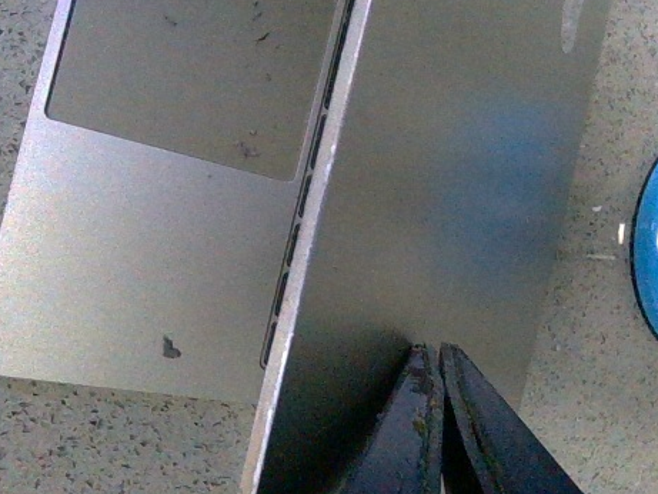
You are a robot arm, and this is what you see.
Question: Say the depth of pixel (217, 106).
Answer: ~203 mm.

Question: Does pixel (397, 22) lie farther from the camera than pixel (106, 210)? Write 1 for yes and 0 for no.
Answer: 0

Question: Tell me how far into the scene pixel (14, 349) sits, measured from the camera.
Answer: ~188 mm.

Question: the depth at pixel (87, 446)?
Answer: ~205 mm.

Question: Is pixel (211, 0) or is pixel (310, 443) the farther one from the camera?
Answer: Pixel (211, 0).

